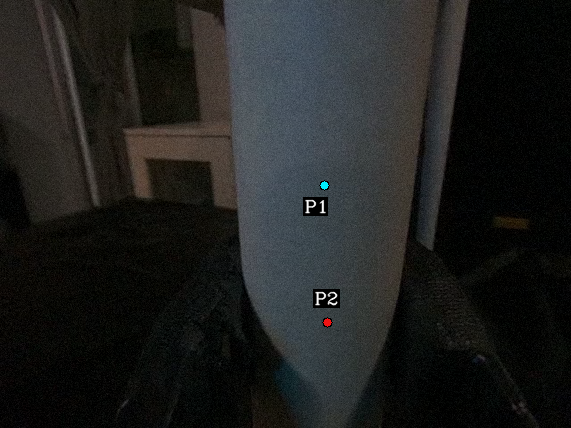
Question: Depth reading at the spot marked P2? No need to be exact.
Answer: 0.07 metres

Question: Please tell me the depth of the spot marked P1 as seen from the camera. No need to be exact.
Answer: 0.06 metres

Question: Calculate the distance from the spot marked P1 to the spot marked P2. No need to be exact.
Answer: 0.03 metres

